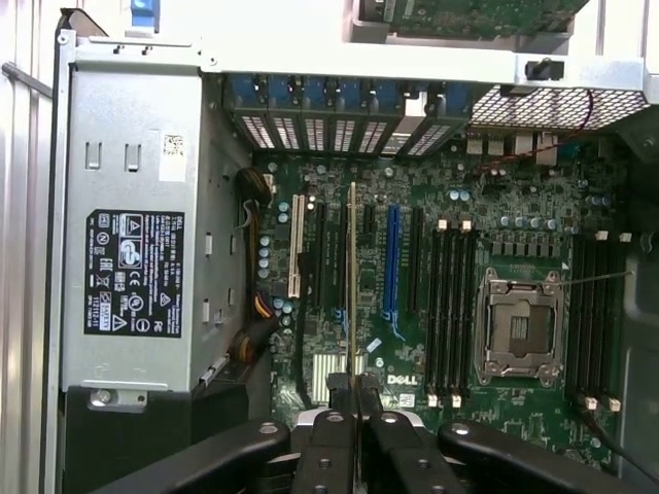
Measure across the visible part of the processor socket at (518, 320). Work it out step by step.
Physical size ≈ 8.4 cm
Opposite edges: (517, 377), (520, 280)
Apparent size = √((520 − 517)² + (377 − 280)²) = 97 px
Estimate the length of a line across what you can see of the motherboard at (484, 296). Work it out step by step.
Physical size ≈ 31.6 cm
Opposite edges: (258, 285), (618, 304)
Apparent size = √((618 − 258)² + (304 − 285)²) = 361 px
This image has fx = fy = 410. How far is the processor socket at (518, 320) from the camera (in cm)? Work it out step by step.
Depth = focal length × physical size / apparent size = 410 × 8.4 / 97 = 35.5 cm
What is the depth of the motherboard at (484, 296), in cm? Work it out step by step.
Depth = focal length × physical size / apparent size = 410 × 31.6 / 361 = 35.9 cm
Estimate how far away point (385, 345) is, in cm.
35.3
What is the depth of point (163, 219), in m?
0.205
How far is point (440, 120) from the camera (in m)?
0.247
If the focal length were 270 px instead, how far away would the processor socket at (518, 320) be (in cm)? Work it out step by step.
Depth = focal length × physical size / apparent size = 270 × 8.4 / 97 = 23.4 cm
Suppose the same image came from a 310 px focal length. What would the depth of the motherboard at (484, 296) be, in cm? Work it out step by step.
Depth = focal length × physical size / apparent size = 310 × 31.6 / 361 = 27.1 cm
